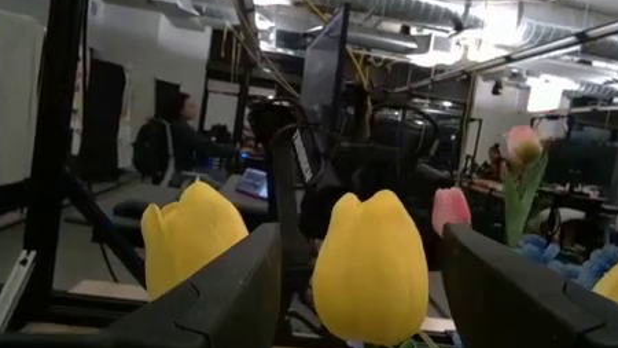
[INFO] lens-to-yellow tulip at <370, 268> distance: 12.9 cm.
[INFO] pixel <567, 284> distance from the yellow tulip at <370, 268>: 6.3 cm.
[INFO] depth to pixel <194, 25>: 534.1 cm.
[INFO] pixel <422, 274> depth value: 13.4 cm.
[INFO] pixel <300, 270>/pixel <567, 284> farther from lens: Pixel <300, 270>.
[INFO] pixel <589, 81> distance from lens: 514.0 cm.
[INFO] pixel <13, 323> camera distance: 64.4 cm.
[INFO] point-to-point distance pixel <194, 25>–pixel <300, 270>: 519.9 cm.
